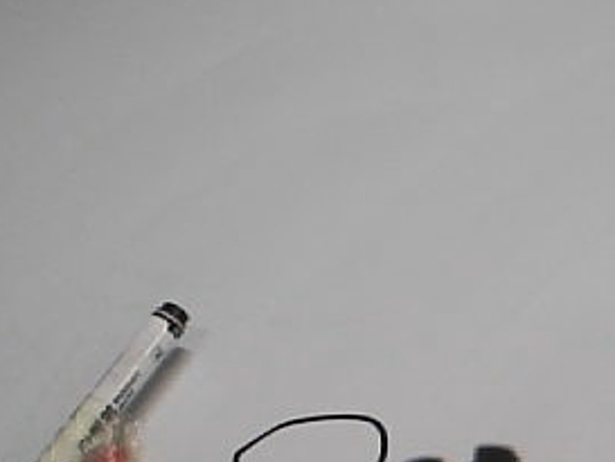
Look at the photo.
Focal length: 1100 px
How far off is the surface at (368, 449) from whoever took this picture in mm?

Roughly 418mm.

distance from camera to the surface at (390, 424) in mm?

Roughly 420mm.

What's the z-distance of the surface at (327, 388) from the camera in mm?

Roughly 448mm.

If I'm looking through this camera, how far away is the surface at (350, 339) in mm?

Roughly 461mm.

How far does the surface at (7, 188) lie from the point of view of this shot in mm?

Roughly 668mm.

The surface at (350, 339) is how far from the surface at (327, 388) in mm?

Roughly 24mm.

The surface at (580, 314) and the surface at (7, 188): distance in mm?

Roughly 380mm.

